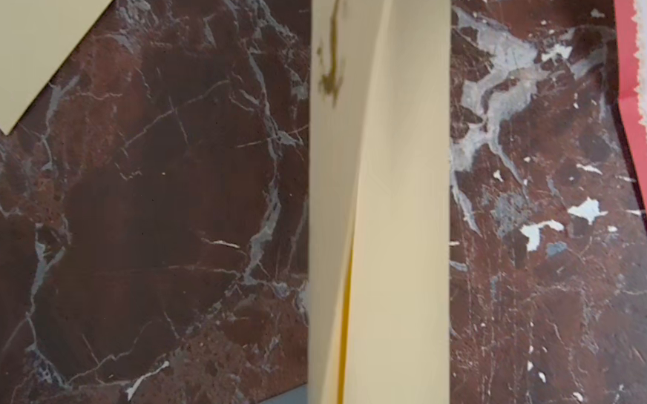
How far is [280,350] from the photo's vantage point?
9.19 inches

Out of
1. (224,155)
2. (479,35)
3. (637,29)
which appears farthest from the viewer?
(224,155)

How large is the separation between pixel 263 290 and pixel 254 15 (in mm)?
130

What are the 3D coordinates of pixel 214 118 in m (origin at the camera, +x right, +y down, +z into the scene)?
(-0.055, -0.040, 0.252)

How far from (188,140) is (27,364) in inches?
5.42

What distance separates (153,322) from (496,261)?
0.539ft

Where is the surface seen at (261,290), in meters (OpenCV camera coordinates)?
(-0.029, 0.039, 0.237)

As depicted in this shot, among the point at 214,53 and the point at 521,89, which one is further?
the point at 214,53

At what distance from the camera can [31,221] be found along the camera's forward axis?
0.268m

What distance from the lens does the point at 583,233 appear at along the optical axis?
0.211 meters

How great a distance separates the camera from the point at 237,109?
250 millimetres

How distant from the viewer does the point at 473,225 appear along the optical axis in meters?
0.221

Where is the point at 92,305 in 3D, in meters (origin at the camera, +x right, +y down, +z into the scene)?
(-0.118, 0.049, 0.255)

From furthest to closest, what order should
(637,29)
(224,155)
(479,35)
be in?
(224,155), (479,35), (637,29)

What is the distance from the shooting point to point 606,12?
0.716 feet

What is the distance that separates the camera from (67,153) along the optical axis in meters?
0.268

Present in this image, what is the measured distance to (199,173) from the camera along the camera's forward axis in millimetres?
250

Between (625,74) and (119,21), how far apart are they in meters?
0.248

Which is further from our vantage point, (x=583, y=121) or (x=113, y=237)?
(x=113, y=237)

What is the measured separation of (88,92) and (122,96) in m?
0.021

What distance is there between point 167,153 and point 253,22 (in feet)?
0.252

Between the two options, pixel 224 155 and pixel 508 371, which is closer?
pixel 508 371

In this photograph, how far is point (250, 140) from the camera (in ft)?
0.809
